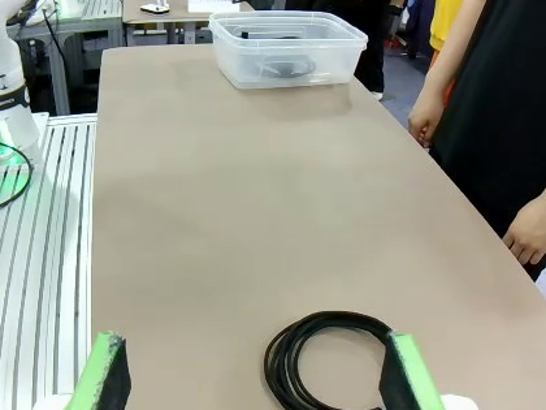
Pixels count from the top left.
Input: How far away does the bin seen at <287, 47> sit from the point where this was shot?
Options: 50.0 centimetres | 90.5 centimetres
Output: 90.5 centimetres
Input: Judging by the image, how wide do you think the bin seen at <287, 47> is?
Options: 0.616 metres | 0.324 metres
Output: 0.324 metres
